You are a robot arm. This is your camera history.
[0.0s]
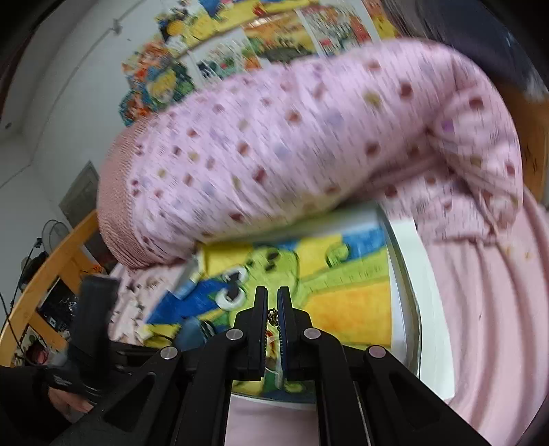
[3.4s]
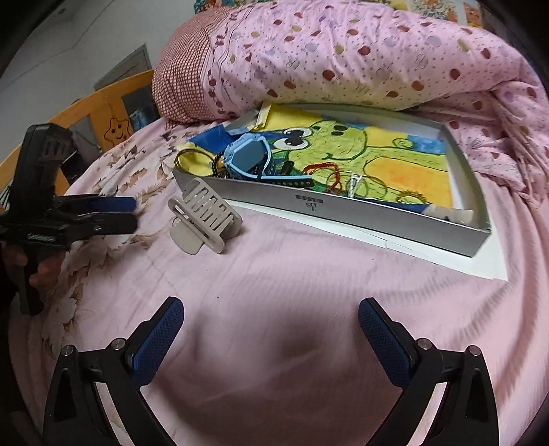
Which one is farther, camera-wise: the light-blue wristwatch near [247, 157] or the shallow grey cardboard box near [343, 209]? the light-blue wristwatch
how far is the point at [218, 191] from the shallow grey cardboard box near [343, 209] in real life approx. 130 millimetres
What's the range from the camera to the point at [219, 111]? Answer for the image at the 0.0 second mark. approx. 297 millimetres
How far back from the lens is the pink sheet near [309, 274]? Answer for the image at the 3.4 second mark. approx. 147 millimetres
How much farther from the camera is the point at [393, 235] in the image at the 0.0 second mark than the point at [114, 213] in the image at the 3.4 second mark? 84 millimetres
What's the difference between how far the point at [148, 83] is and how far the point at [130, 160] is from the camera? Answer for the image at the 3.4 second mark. approx. 116 millimetres
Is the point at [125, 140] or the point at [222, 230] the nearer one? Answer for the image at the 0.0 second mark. the point at [222, 230]
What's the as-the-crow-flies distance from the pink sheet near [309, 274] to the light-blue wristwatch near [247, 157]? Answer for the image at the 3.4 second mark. approx. 155 millimetres
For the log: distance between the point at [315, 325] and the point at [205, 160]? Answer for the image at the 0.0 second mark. approx. 271 millimetres
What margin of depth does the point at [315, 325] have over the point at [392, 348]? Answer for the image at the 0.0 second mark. approx. 63 millimetres
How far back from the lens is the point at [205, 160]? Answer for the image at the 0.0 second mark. approx. 291 millimetres
